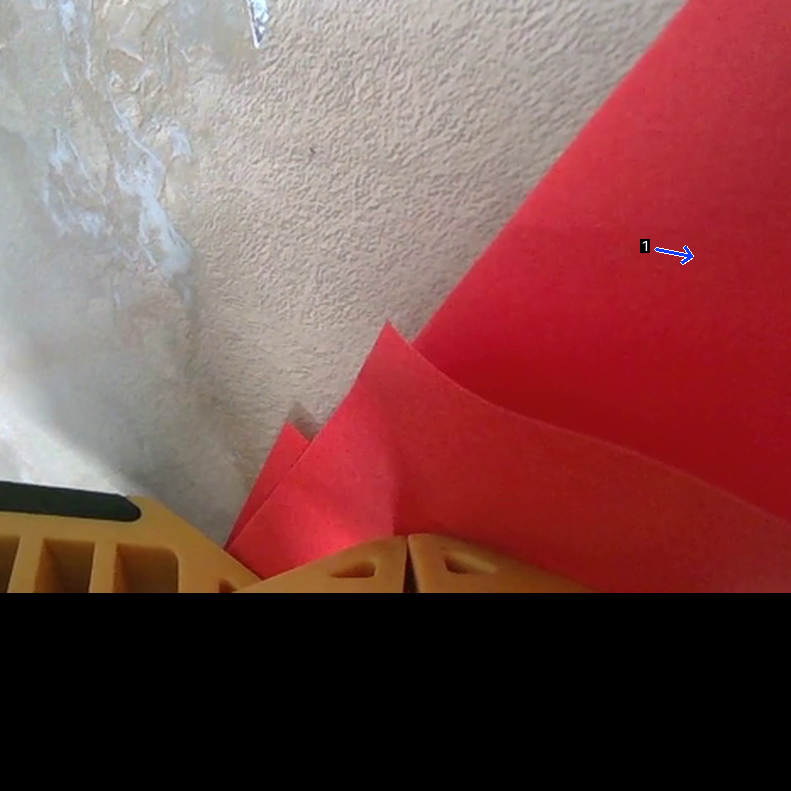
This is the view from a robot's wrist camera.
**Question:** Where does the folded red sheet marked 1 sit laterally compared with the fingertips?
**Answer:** 0.8 in to the right

